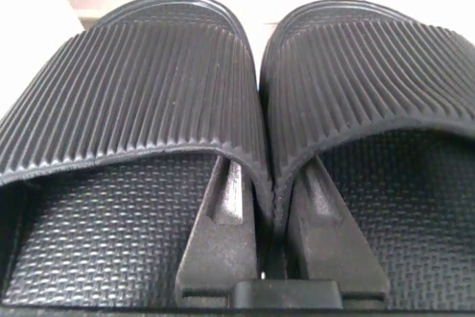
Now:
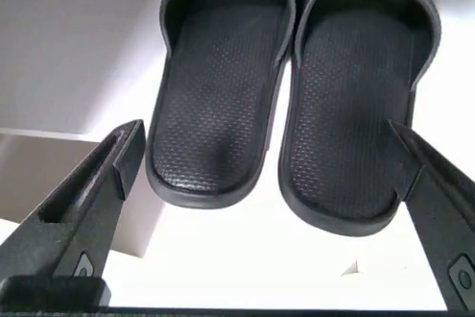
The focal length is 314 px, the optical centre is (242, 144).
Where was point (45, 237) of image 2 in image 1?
on the gripper
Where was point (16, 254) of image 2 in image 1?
on the gripper
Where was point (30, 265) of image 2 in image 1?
on the gripper
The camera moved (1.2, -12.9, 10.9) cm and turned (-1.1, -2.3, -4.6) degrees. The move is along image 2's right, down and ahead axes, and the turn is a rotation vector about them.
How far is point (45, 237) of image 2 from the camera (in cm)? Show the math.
In image 1: it moves with the camera, so can't triangulate
Depth by eye ≈ 7.1 cm
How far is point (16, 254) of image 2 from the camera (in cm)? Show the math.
In image 1: it moves with the camera, so can't triangulate
Depth by eye ≈ 6.8 cm
